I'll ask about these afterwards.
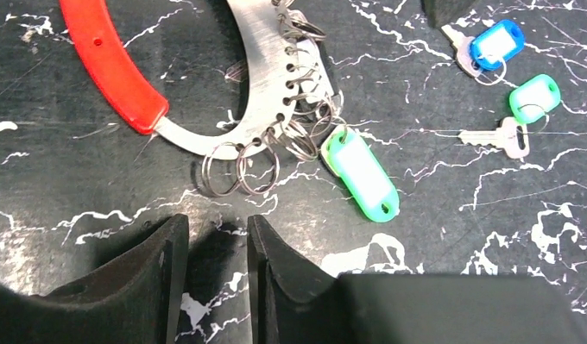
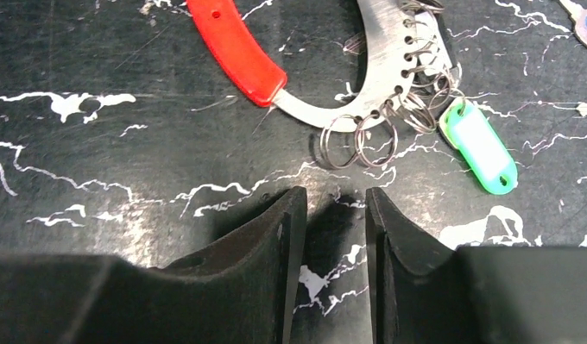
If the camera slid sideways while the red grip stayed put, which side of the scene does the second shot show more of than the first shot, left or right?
Left
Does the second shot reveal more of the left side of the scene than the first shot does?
Yes
